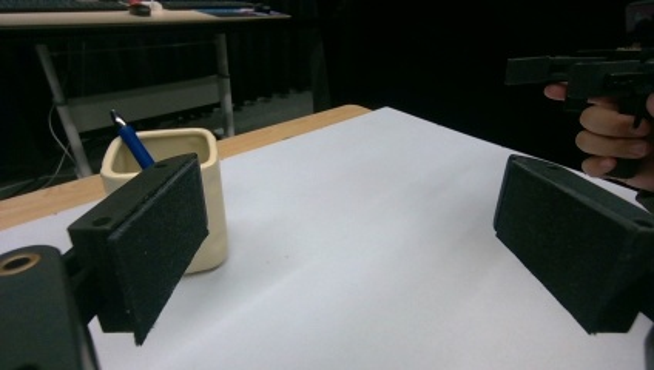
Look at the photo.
Going by depth from the camera, is the spot at pixel (380,176) the nearer one relative to the spot at pixel (474,289)? (yes/no) No
Camera distance of the spot at pixel (377,190)? Measure in cm. Roughly is fine. Tell me briefly. Roughly 44cm.
Distance of the spot at pixel (216,113) from camera < 520cm? (yes/no) Yes
